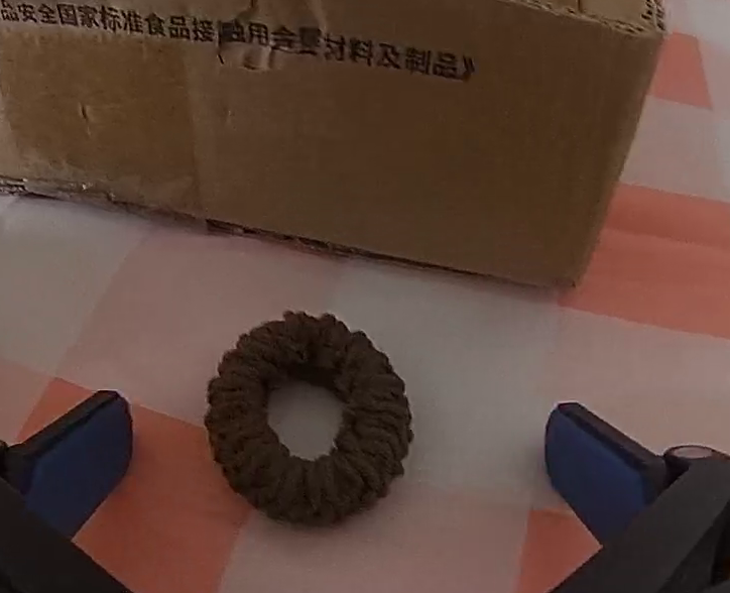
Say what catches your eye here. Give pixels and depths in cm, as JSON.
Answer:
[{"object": "brown knitted scrunchie", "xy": [308, 417], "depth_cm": 16.1}, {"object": "cardboard box", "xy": [264, 108], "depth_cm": 15.9}]

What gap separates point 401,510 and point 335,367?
34 millimetres

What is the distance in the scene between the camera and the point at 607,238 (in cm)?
20.1

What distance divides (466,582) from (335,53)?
10.8 cm

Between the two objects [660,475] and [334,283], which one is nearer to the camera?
[660,475]

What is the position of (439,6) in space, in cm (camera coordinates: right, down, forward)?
(1.4, -5.4, 13.3)

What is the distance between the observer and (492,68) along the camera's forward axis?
0.140 m

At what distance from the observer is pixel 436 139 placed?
156 mm

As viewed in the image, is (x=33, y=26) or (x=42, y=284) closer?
(x=33, y=26)

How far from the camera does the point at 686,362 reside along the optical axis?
174 millimetres

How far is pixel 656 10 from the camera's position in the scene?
13.8 cm

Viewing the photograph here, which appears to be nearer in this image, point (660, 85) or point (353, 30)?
point (353, 30)

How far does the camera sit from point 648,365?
17.3 centimetres

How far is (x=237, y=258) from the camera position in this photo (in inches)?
7.53

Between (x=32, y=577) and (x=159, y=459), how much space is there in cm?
9.2

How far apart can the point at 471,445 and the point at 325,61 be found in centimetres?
8.7

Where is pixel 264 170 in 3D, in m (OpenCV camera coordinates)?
(-0.023, -0.029, 0.173)

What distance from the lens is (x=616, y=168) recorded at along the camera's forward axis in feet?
0.500
